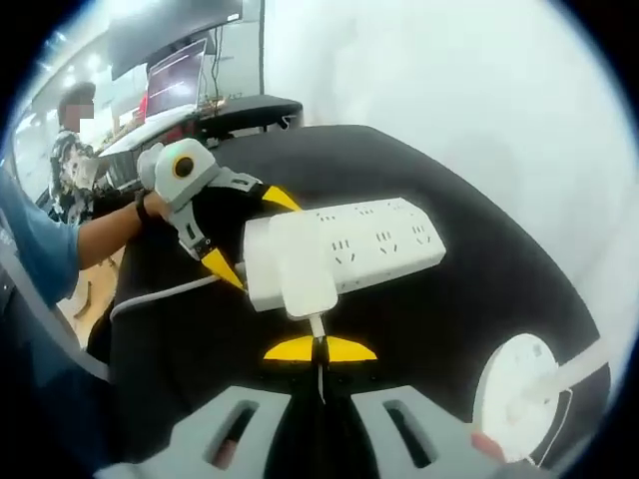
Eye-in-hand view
Prompt: Farther one, pixel <451, 295> or pixel <426, 183>?
Response: Pixel <426, 183>

Prompt: Going by depth from the camera, is pixel <422, 369> the nearer one relative to pixel <302, 352>? Yes or no?
Response: No

Prompt: Pick the farther one: pixel <227, 280> or pixel <441, 204>.
Response: Pixel <441, 204>

Prompt: Let me know the depth of pixel <228, 342>. (in inches)
Response: 5.9 inches

Prompt: How far is pixel <441, 204> located from pixel <451, 295>, in inches?
Response: 7.3 inches

